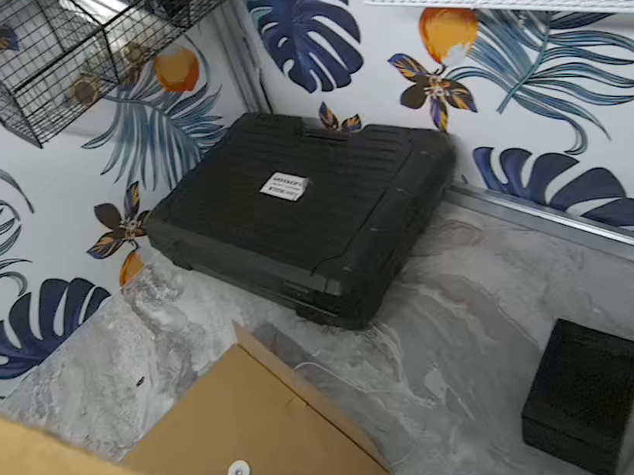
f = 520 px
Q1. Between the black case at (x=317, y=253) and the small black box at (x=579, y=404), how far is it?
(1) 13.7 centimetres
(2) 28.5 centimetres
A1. 2

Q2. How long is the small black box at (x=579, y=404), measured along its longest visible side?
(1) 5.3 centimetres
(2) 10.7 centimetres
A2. 2

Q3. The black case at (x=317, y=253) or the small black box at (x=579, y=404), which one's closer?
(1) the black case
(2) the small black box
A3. 2

